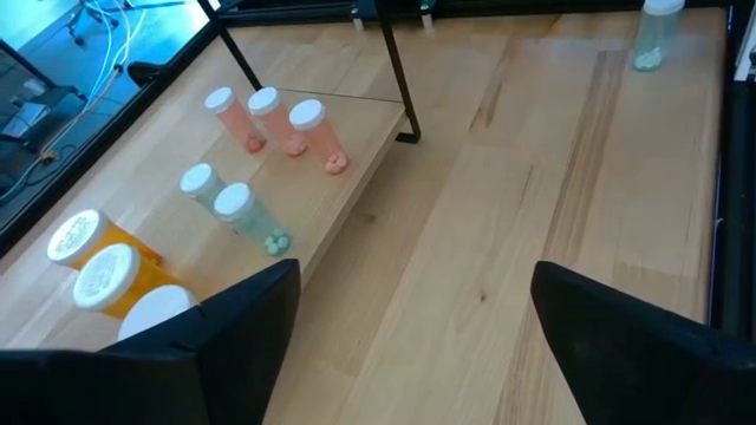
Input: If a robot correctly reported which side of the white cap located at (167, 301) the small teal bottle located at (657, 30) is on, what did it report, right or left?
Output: right
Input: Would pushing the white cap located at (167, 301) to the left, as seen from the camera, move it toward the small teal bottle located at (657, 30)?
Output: no
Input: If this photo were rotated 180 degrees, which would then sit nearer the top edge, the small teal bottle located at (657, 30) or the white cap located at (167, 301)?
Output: the white cap
